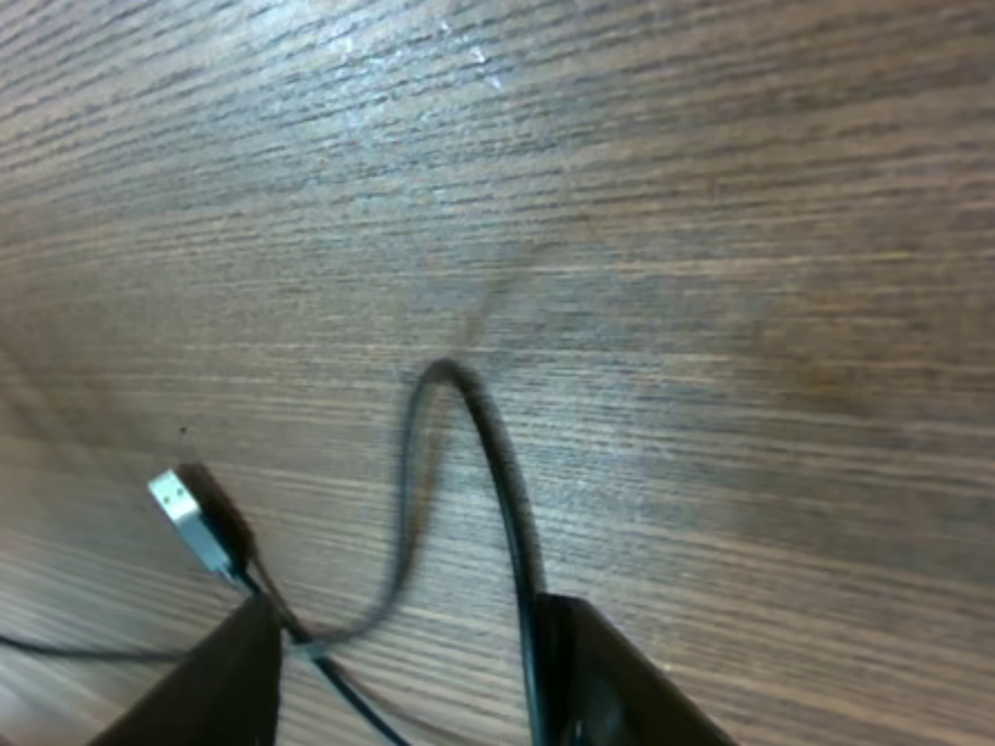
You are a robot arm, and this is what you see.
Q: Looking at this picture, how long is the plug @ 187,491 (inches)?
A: 1.4 in
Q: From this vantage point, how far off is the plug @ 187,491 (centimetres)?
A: 20.1 cm
